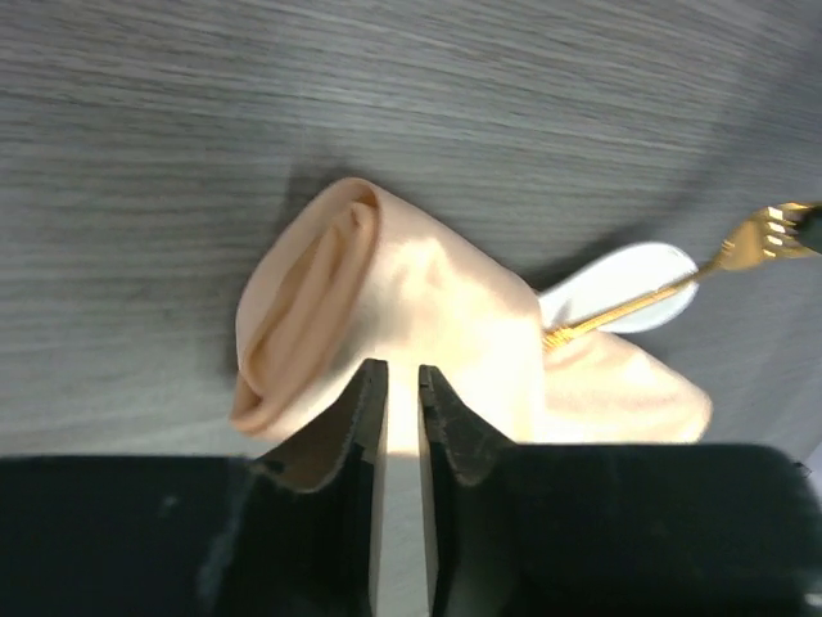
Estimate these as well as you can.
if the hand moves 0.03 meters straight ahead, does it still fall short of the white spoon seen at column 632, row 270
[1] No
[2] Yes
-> [2]
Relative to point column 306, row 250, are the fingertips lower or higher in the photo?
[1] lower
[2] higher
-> [1]
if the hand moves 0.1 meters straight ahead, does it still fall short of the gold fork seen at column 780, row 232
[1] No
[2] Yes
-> [1]
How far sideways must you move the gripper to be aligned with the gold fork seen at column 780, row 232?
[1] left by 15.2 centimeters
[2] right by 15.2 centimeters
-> [2]
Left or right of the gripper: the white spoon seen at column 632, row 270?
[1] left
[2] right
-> [2]
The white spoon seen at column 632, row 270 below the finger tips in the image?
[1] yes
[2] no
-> [2]
